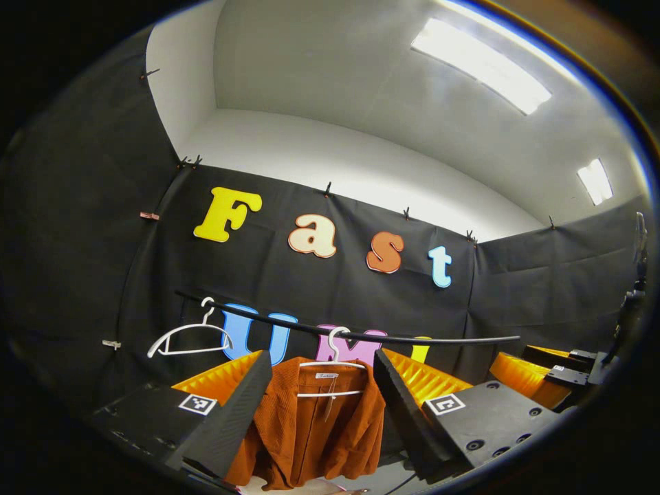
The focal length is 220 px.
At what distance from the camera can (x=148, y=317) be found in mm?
705

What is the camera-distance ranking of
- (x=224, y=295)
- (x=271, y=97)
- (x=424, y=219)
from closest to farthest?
(x=224, y=295) → (x=424, y=219) → (x=271, y=97)

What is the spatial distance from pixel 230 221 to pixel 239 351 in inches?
26.69

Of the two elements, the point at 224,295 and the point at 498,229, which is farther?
the point at 498,229

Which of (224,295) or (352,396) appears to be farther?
(224,295)

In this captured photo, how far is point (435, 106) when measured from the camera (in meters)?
1.461

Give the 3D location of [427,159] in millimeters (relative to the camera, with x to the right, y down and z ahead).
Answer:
(1038, -1054, 2007)

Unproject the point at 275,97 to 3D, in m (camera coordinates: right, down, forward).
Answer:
(-0.557, -1.800, 1.767)

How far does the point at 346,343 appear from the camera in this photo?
94.7 cm

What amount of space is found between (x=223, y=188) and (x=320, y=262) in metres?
0.677

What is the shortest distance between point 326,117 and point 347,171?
0.825 meters

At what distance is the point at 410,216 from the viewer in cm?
124.3

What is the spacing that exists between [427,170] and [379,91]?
1.017m

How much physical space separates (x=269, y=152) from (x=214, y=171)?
2.788ft

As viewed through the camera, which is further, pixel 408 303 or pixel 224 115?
pixel 224 115

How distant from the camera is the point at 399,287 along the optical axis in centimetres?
105.0

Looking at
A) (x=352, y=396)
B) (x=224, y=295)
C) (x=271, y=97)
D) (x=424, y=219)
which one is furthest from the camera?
(x=271, y=97)

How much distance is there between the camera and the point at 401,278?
1.067 metres

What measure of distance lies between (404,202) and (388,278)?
1.080m

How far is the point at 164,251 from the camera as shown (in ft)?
2.723

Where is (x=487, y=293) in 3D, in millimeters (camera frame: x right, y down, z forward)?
(888, 286, 981)

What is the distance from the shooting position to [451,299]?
3.509 feet

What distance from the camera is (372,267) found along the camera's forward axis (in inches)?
41.89
